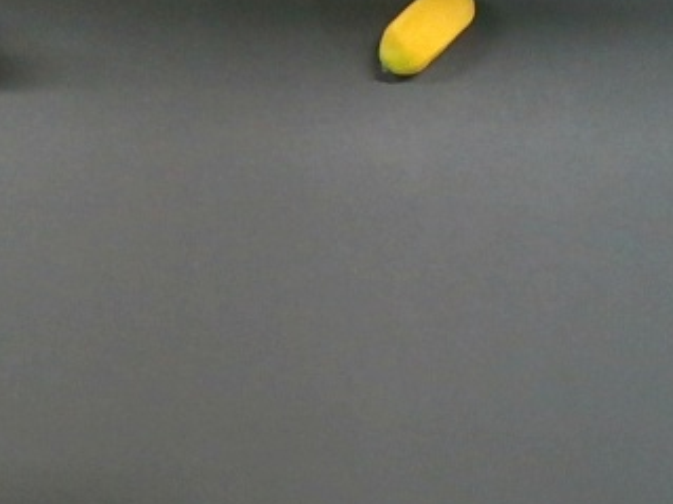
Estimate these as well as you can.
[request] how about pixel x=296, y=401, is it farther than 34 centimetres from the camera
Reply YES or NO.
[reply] YES.
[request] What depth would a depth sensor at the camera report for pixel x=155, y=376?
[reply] 66 centimetres.
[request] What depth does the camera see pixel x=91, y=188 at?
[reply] 65 centimetres.
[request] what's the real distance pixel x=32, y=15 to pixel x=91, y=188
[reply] 15 centimetres.
